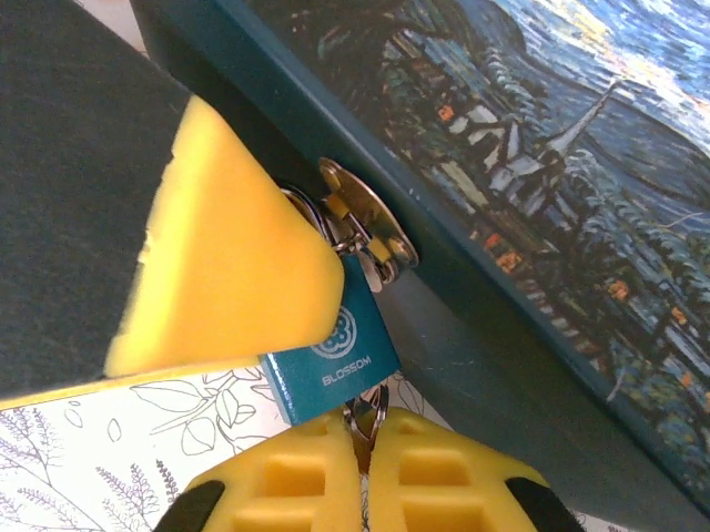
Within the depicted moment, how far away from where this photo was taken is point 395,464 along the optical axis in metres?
0.069

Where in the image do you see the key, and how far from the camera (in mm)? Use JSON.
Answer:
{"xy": [365, 416], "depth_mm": 86}

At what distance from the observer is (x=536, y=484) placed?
0.061 meters

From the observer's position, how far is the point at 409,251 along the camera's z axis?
0.065 meters

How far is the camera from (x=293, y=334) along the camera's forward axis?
64 mm

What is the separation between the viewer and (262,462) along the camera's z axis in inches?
2.73

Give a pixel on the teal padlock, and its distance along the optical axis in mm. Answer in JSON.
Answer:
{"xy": [334, 359], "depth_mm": 74}

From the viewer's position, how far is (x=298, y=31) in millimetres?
63

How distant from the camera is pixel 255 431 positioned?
0.374 ft

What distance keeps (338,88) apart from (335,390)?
4.8cm

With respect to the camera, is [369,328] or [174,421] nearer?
[369,328]

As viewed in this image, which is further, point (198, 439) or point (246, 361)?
point (198, 439)

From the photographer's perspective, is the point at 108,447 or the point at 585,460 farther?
the point at 108,447

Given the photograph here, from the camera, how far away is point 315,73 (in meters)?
0.061

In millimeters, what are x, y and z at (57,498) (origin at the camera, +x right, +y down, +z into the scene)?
(-71, 55, 101)

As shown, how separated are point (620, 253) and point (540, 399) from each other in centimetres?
2.6

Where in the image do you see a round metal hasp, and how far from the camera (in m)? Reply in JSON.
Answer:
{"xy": [372, 222], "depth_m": 0.068}

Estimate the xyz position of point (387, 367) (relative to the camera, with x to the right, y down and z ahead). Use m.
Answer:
(0.005, 0.019, 0.080)

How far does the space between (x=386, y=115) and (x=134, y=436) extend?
0.099 meters

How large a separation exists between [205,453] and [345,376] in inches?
2.30
